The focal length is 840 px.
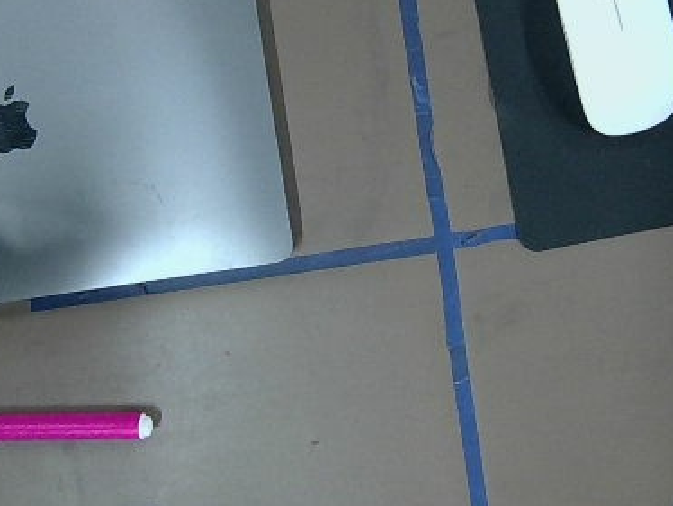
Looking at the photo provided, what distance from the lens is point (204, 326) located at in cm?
50.7

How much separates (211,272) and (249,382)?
7.1cm

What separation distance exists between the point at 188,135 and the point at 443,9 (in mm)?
164

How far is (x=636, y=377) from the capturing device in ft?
1.65

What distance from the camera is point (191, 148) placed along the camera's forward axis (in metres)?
0.49

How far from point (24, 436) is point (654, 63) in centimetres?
42.3

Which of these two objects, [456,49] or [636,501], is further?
[636,501]

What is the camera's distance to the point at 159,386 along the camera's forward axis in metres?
0.51

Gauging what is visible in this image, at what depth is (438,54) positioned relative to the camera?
18.87 inches

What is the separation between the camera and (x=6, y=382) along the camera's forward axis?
0.52m

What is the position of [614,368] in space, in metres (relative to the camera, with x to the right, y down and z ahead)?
(0.166, 0.069, 0.501)

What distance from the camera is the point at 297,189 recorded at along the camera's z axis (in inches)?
19.42

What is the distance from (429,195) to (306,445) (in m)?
0.17

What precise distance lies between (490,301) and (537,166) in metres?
0.08

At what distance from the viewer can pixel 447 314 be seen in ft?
1.64

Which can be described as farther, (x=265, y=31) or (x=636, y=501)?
(x=636, y=501)

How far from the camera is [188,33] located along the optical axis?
0.48 m

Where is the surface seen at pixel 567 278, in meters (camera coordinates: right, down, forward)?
(0.137, 0.015, 0.495)

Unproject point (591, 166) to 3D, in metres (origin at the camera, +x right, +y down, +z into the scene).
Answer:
(0.148, -0.050, 0.484)

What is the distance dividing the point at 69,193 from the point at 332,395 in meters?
0.20
